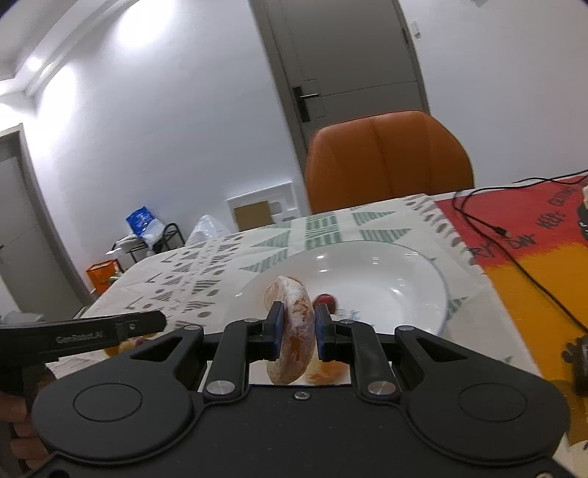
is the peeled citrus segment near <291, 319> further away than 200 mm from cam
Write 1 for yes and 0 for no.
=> 0
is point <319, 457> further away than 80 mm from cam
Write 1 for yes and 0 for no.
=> 0
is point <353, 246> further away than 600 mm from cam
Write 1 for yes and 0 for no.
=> 0
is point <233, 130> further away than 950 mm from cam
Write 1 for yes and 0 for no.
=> 1
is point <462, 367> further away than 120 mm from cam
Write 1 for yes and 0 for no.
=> 0
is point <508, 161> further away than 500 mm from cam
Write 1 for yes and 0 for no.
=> 1
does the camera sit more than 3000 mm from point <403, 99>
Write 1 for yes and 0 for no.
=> 0
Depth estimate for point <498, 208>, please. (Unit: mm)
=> 374 mm
